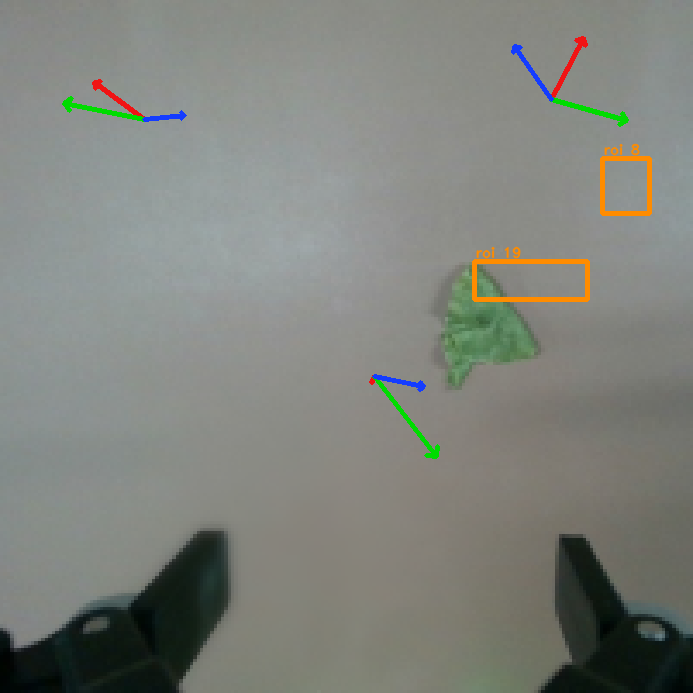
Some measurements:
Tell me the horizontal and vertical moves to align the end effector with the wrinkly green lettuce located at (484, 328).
right 3 in, up 2 in
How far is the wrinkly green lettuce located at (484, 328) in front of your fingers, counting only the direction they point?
~17 in
